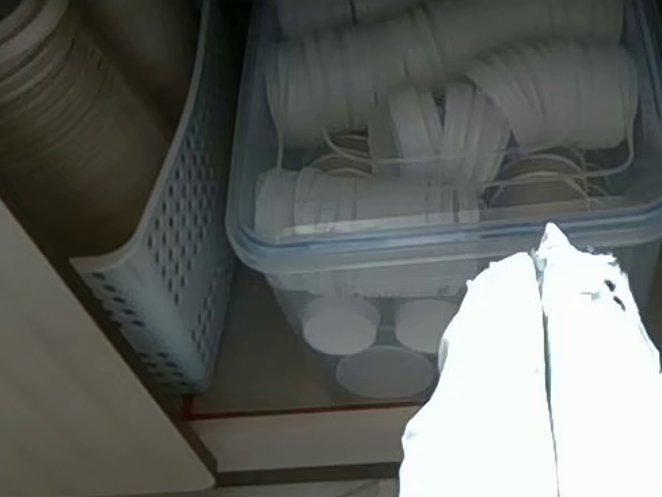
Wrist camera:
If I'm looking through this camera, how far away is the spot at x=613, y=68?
Approximately 64.3 cm.
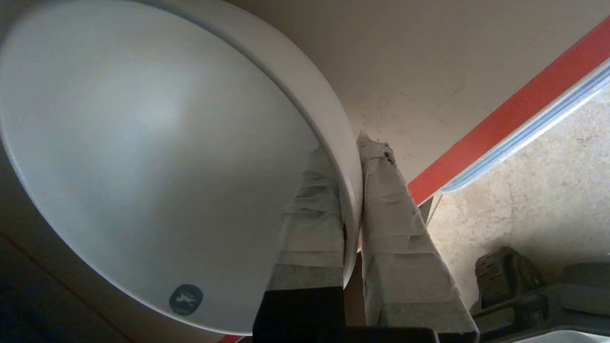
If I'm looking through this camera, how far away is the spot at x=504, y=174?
Approximately 61.6 cm.
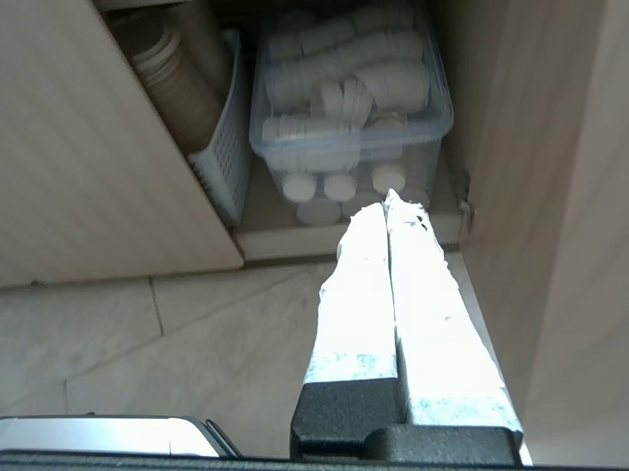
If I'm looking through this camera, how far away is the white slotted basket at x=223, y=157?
Approximately 74.5 cm.
